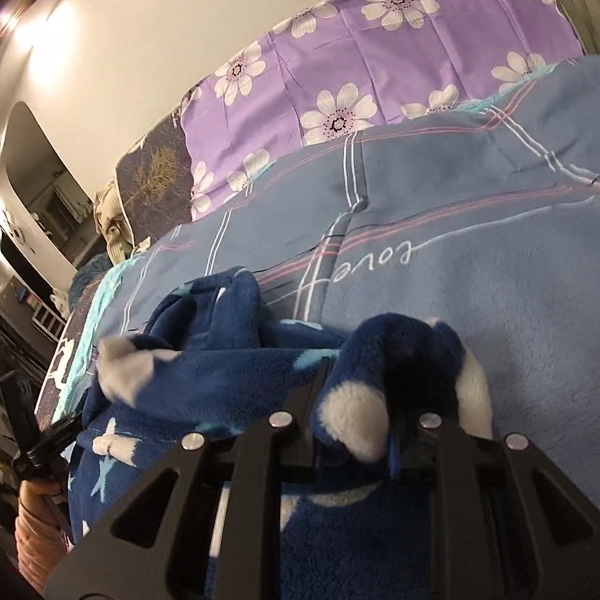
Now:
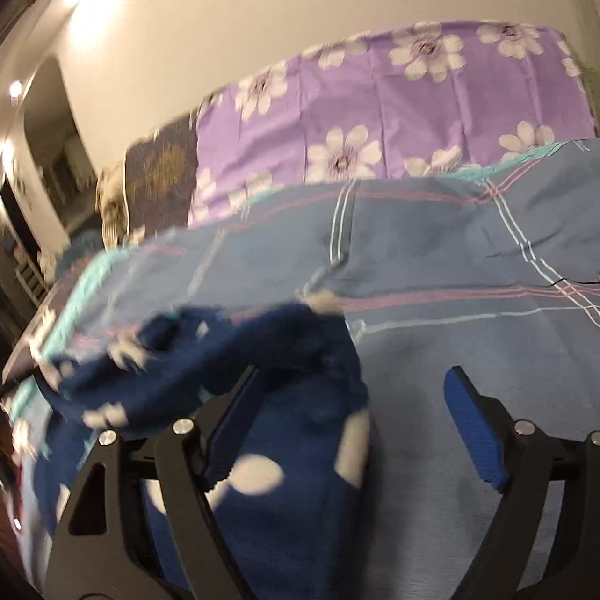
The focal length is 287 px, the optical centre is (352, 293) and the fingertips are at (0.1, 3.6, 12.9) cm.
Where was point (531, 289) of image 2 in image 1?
[573, 185]
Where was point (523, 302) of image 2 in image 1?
[571, 195]
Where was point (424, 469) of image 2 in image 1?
[535, 387]
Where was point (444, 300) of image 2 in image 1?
[488, 206]
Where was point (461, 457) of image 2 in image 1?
[568, 360]
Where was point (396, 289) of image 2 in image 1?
[430, 211]
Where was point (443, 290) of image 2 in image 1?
[480, 200]
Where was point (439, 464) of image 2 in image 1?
[548, 375]
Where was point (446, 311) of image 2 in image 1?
[495, 213]
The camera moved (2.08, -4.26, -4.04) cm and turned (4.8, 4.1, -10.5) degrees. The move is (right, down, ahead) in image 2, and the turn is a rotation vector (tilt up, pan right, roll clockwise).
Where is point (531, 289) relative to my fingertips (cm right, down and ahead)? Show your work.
Match in image 1: (573, 185)
Lens distortion: too large to triangulate
Estimated depth ≈ 27.2 cm
Right of the camera ≈ 19.6 cm
Down from the camera ≈ -0.4 cm
Offset = (right, down, depth) - fingertips = (19.6, -0.4, 27.2) - (0.1, 3.6, 12.9) = (19.5, -4.0, 14.3) cm
Between the fingers? no
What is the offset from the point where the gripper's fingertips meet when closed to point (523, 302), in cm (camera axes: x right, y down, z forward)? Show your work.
Match in image 1: (571, 195)
Lens distortion: too large to triangulate
Estimated depth ≈ 24.4 cm
Right of the camera ≈ 16.6 cm
Down from the camera ≈ 0.9 cm
Offset = (right, down, depth) - fingertips = (16.6, 0.9, 24.4) - (0.1, 3.6, 12.9) = (16.5, -2.7, 11.5) cm
Between the fingers? no
